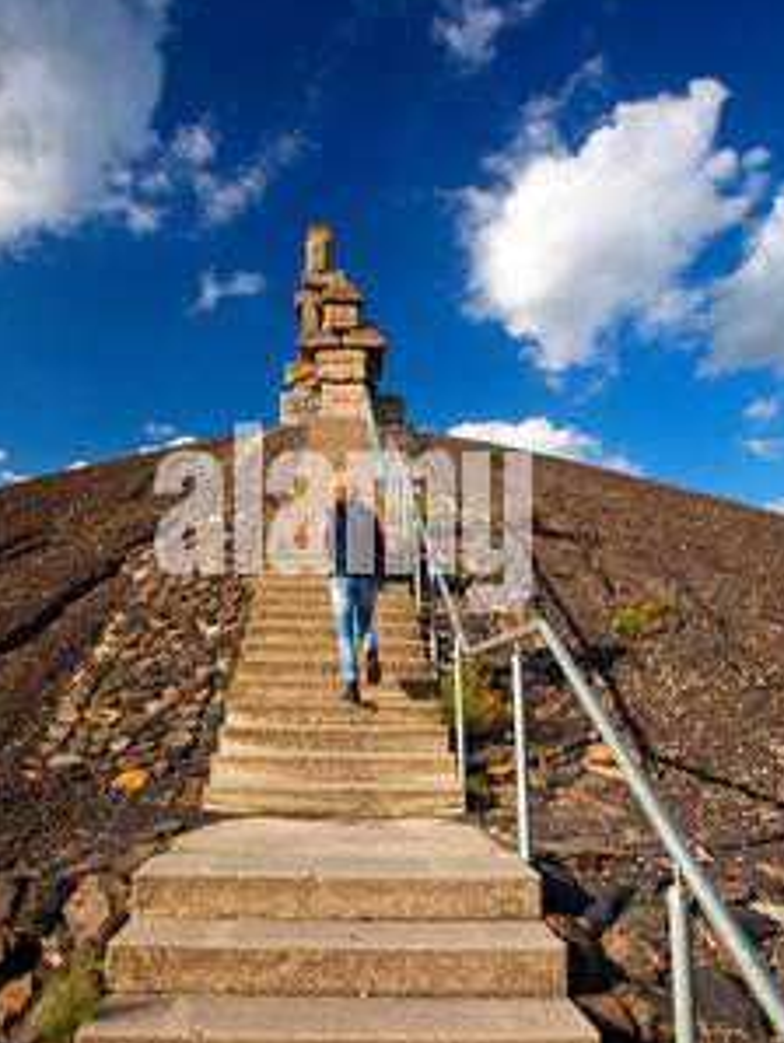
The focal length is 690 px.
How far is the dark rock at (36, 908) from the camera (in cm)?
334.8
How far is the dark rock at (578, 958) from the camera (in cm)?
310.2
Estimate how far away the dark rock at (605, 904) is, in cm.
349.0
